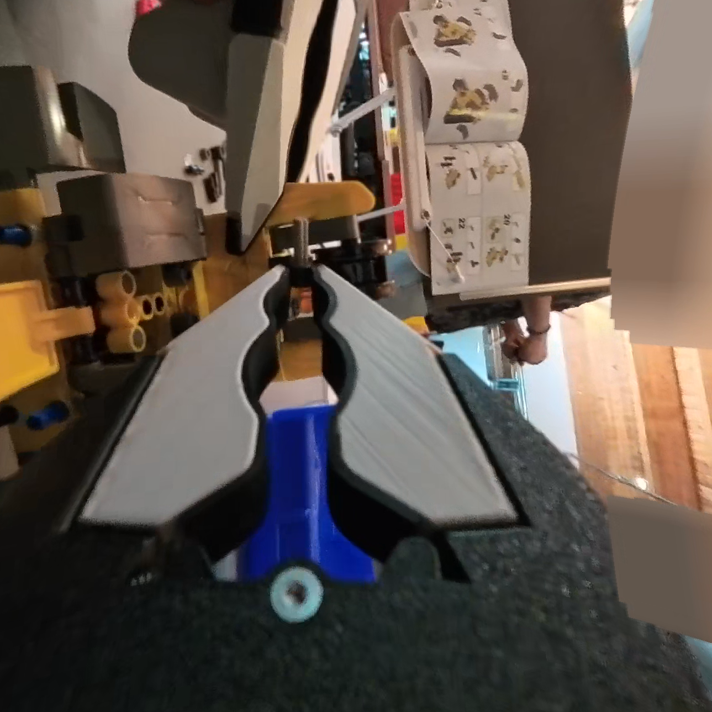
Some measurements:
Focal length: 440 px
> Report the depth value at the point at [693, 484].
206.3 inches
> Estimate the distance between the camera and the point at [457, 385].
3.6 inches
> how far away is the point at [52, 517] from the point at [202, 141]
10.4 inches
